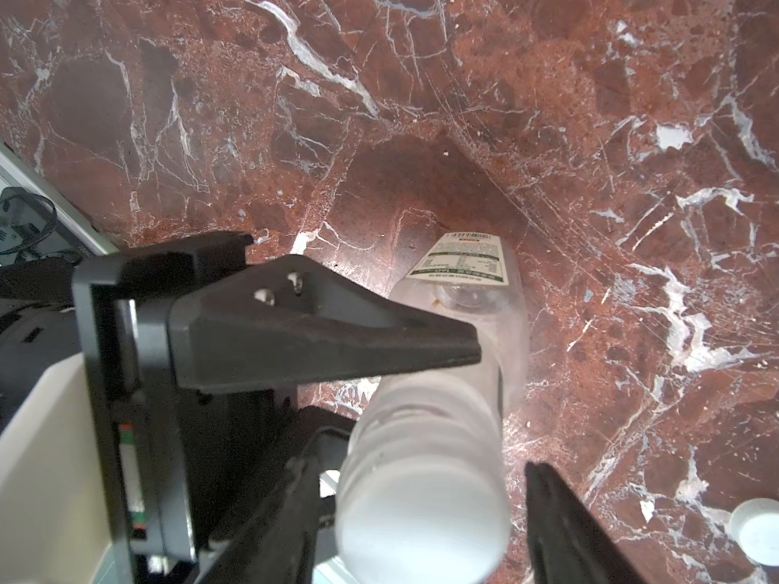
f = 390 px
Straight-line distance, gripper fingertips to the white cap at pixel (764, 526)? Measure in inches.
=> The Euclidean distance from the gripper fingertips to the white cap at pixel (764, 526) is 12.3 inches.
